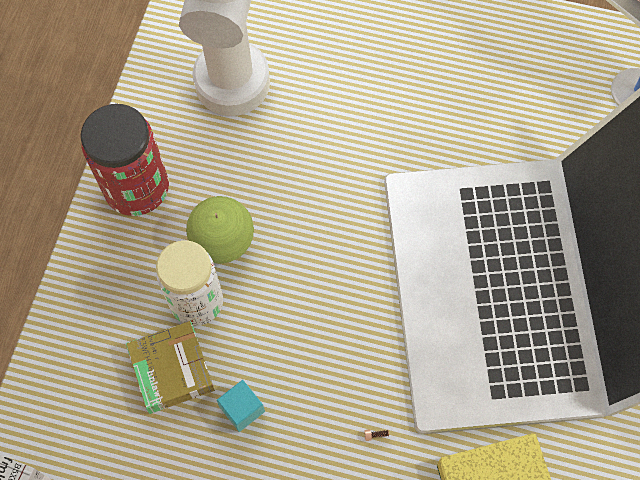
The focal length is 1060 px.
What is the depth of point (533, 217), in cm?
127.4
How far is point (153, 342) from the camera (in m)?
1.21
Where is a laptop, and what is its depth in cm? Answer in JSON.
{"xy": [523, 283], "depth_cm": 124.3}
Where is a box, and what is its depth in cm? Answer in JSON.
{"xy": [169, 367], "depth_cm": 119.6}
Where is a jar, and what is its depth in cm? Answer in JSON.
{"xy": [124, 159], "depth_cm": 116.5}
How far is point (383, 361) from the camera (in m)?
1.22
